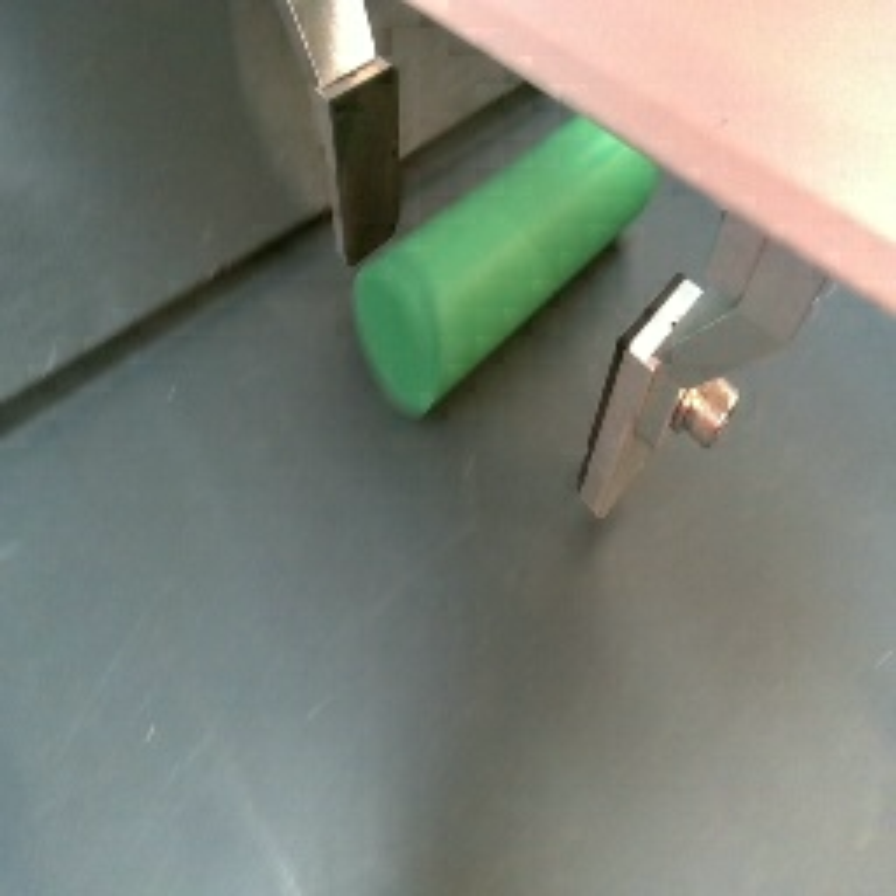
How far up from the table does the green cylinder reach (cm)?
It's 3.2 centimeters tall.
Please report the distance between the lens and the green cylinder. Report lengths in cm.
About 13.2 centimeters from the camera.
